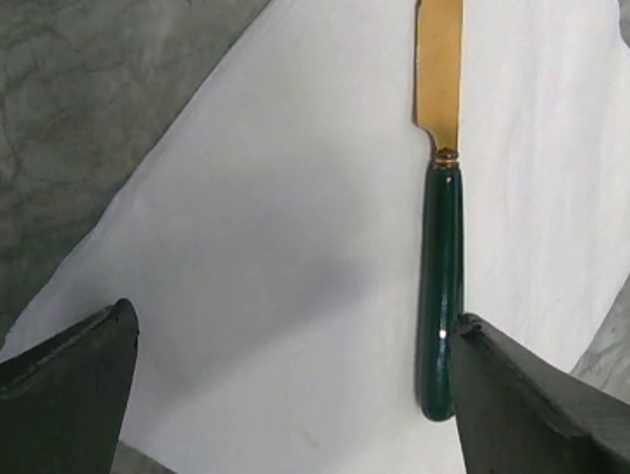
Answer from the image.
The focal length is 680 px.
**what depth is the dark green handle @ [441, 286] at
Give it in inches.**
8.1 inches

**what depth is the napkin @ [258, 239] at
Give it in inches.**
6.7 inches

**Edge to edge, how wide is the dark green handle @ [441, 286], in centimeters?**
1.3 centimeters

